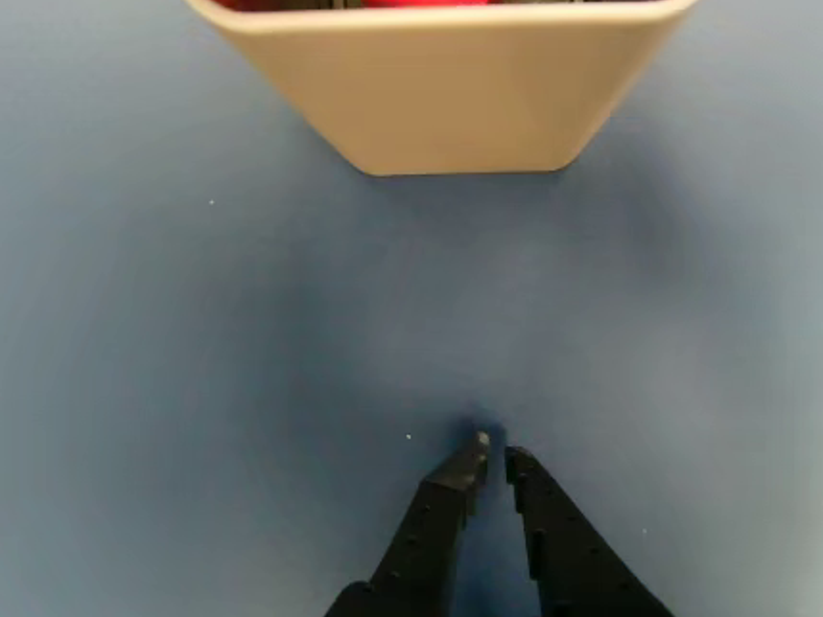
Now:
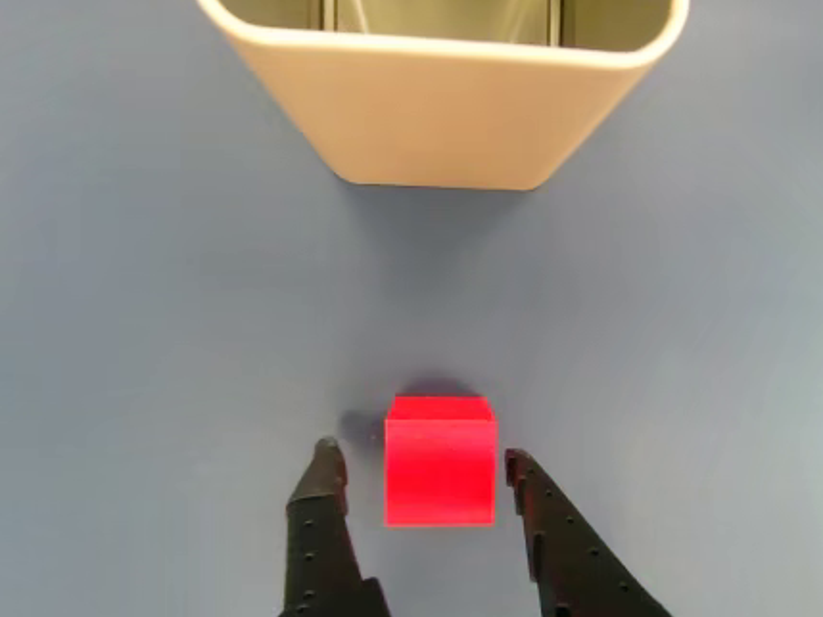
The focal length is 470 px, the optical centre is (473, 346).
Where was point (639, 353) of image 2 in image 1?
[666, 55]
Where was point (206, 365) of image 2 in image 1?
[165, 135]
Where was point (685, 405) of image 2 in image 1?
[729, 110]
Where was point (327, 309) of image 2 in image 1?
hidden
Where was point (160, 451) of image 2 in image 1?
[132, 237]
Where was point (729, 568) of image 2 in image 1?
[800, 296]
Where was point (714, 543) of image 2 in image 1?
[779, 269]
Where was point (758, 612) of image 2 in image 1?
out of view
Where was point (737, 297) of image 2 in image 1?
out of view
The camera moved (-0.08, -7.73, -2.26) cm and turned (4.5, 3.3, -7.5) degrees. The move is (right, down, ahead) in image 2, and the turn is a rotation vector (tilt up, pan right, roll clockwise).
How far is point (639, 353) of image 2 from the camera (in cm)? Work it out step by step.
Match in image 1: (666, 55)
Lens distortion: small
With the camera's turn undone = (666, 55) rotated by (-4.5, -3.3, 7.5) degrees = (659, 133)
Parallax in y = 133 - 353 = -220 px
Pixels from centre = 133 - 346 = -213 px
Depth = (focal length × move down - pixels from centre × move ahead) / parallax = (470 × (-7.73) - (-213) × (-2.26)) / (-220) = (-3633.1 - 481.38) / (-220) = -4114.48 / (-220) = 18.7 cm
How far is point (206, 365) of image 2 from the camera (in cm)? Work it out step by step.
Match in image 1: (165, 135)
Lens distortion: small
With the camera's turn undone = (165, 135) rotated by (-4.5, -3.3, 7.5) degrees = (165, 131)
Parallax in y = 131 - 365 = -234 px
Pixels from centre = 131 - 346 = -215 px
Depth = (focal length × move down - pixels from centre × move ahead) / parallax = (470 × (-7.73) - (-215) × (-2.26)) / (-234) = (-3633.1 - 485.9) / (-234) = -4119 / (-234) = 17.6 cm
